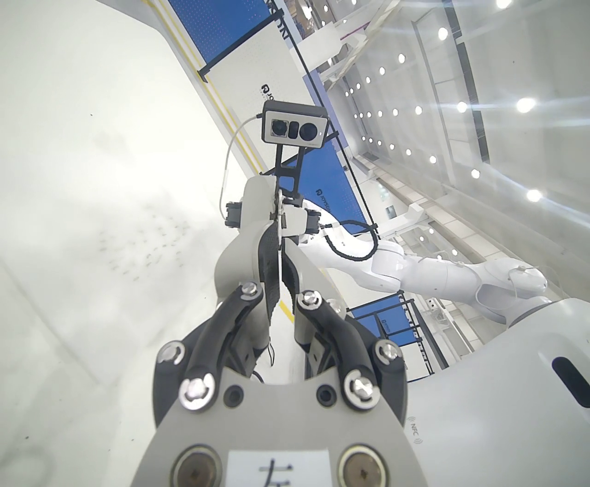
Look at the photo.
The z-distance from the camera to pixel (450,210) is 543.5 centimetres.
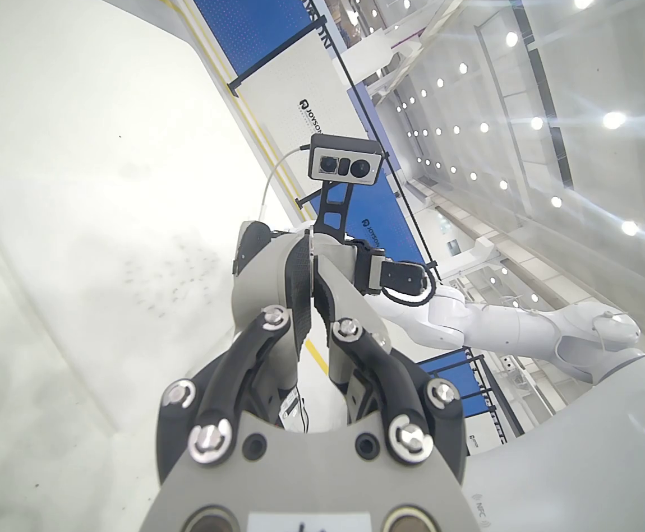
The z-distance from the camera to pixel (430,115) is 608.8 centimetres.
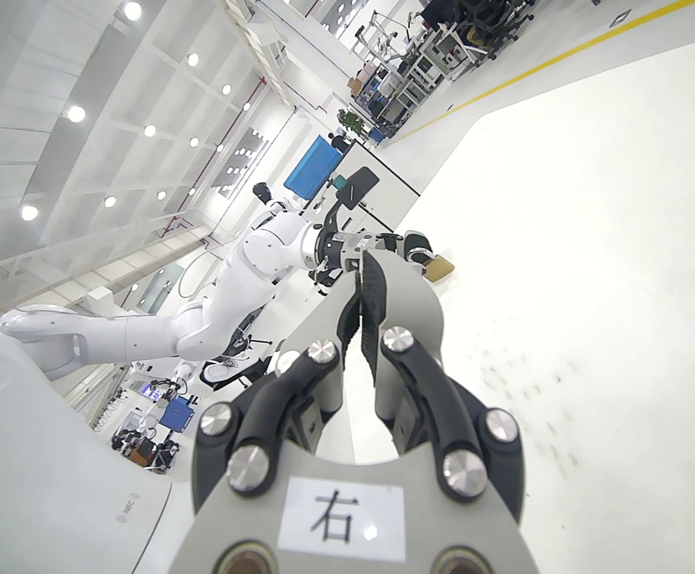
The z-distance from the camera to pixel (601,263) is 22.1 centimetres.
